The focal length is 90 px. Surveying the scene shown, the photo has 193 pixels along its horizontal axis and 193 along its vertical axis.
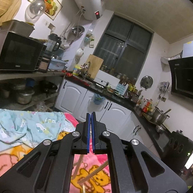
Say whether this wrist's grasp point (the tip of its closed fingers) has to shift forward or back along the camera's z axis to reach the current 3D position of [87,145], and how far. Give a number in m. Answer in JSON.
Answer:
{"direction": "back", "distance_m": 0.066}

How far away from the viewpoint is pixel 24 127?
13.96 inches

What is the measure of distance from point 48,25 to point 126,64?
1729 mm

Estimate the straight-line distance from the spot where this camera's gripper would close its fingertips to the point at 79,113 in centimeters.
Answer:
145.7

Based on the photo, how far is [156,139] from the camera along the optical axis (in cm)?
64.1

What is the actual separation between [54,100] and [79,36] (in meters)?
1.291

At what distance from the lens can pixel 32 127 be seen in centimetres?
39.8

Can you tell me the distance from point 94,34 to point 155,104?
195.7 centimetres

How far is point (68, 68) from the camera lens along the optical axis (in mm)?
1640

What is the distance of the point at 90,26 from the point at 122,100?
1605 millimetres

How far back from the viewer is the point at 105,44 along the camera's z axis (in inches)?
75.86

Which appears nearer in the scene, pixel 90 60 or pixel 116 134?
pixel 116 134

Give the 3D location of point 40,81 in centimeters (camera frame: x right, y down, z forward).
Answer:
(-89.8, -23.7, 125.1)

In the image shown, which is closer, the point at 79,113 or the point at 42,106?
the point at 42,106

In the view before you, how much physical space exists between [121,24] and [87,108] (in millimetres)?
2218

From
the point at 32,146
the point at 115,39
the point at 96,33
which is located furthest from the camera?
the point at 115,39

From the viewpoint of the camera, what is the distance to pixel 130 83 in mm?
1853

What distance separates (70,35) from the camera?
1408 millimetres

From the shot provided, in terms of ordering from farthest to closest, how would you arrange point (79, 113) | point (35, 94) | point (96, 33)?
1. point (96, 33)
2. point (79, 113)
3. point (35, 94)

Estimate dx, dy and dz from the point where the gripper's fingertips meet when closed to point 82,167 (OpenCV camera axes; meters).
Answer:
(-0.050, 0.334, 0.231)

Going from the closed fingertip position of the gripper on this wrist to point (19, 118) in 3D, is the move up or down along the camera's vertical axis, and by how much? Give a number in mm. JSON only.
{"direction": "down", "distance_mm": 93}

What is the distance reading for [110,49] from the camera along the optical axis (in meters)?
1.945

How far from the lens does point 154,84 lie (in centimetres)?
180.0

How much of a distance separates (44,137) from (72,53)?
1.575 metres

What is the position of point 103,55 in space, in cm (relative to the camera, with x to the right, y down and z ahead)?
(17.6, -93.8, 198.7)

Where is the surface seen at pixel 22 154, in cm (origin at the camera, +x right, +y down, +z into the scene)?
(-32.6, 27.1, 24.9)

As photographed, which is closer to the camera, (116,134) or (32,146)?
(32,146)
